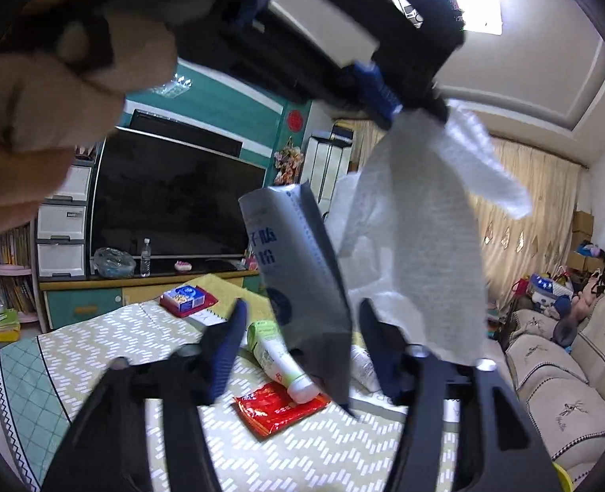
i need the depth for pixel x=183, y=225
around 175.2 cm
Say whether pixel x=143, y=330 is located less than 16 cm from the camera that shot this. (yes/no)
no
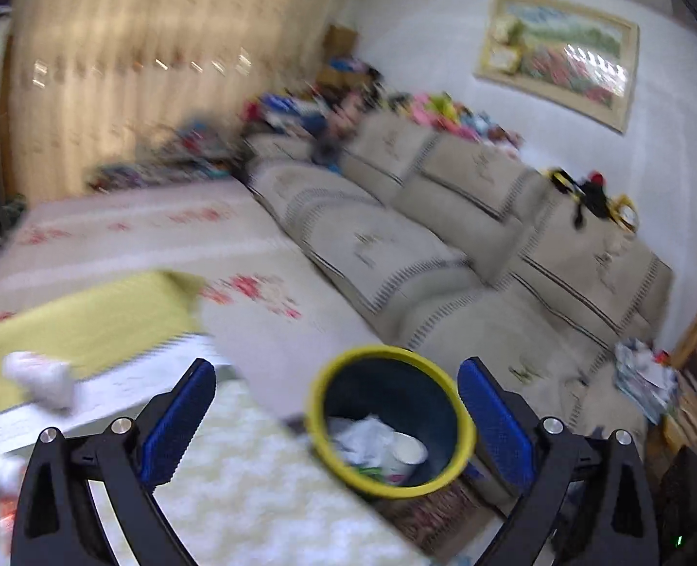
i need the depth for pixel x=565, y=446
around 5.4 cm
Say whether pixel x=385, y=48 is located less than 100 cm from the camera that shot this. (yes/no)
no
